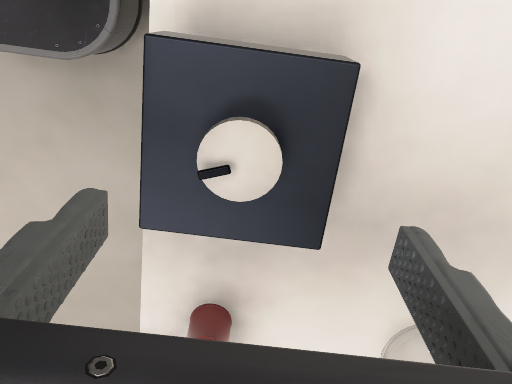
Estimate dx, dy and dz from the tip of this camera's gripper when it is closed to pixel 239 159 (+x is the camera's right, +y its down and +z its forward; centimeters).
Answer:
(-0.9, -3.4, 8.6)

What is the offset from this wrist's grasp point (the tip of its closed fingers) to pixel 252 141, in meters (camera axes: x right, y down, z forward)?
(-0.001, -0.044, 0.082)

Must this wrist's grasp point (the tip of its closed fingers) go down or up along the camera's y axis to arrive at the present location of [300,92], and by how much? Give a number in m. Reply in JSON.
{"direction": "up", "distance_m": 0.076}

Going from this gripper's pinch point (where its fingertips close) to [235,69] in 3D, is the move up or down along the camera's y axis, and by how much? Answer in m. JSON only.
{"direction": "up", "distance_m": 0.088}

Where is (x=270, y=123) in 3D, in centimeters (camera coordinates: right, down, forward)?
(0.9, -4.3, 26.5)

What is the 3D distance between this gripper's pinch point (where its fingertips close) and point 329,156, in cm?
12.6

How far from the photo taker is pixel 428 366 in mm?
75

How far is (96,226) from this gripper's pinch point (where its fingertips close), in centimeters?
5.7

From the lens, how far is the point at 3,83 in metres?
1.17

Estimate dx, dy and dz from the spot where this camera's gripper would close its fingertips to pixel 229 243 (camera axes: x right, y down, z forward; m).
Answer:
(-0.023, 0.032, 0.221)

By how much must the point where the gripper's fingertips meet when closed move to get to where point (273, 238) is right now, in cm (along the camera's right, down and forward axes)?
(1.4, 1.8, 13.3)

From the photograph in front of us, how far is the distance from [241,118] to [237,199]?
50 mm

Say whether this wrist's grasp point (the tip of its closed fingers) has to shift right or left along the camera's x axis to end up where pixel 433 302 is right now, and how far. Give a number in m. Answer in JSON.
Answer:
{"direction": "right", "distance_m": 0.055}

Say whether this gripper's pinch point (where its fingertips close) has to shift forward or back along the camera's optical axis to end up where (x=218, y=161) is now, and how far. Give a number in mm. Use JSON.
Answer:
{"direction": "forward", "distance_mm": 86}

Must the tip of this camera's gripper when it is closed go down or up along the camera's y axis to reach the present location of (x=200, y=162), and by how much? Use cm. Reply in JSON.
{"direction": "up", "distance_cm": 3.3}

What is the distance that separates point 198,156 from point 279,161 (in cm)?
4.9

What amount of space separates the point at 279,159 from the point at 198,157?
4.9cm

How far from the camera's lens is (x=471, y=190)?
14.22 inches

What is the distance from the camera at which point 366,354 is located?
43.2cm

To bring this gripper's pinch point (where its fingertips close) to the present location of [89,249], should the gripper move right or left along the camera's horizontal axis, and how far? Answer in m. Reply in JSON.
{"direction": "left", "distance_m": 0.056}
